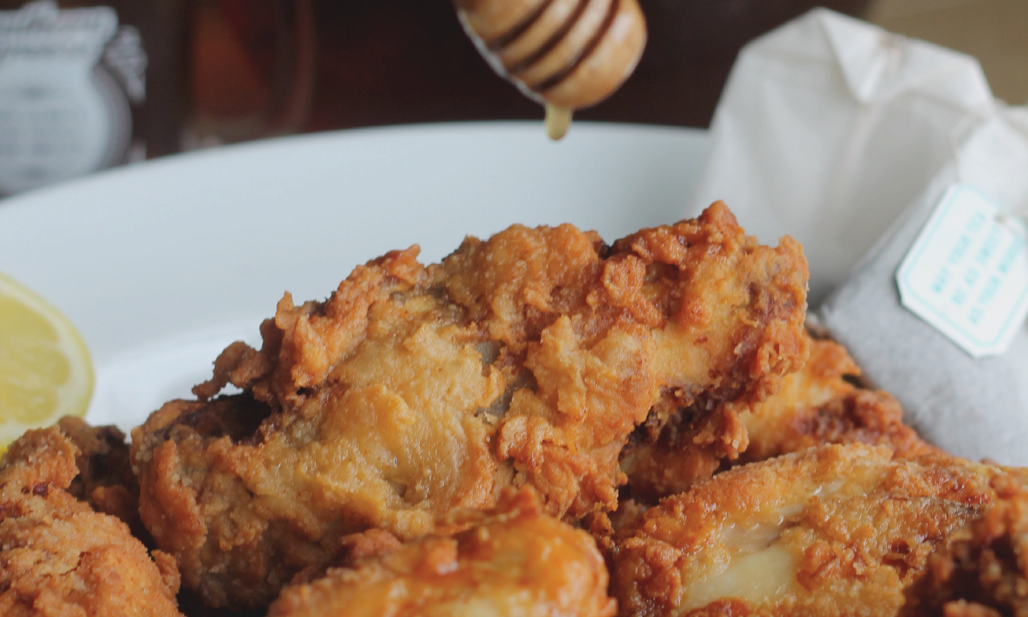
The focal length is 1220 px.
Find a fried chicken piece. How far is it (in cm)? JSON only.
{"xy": [461, 389], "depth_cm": 18.8}
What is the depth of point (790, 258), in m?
0.197
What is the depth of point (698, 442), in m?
0.204
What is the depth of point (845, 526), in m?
0.188
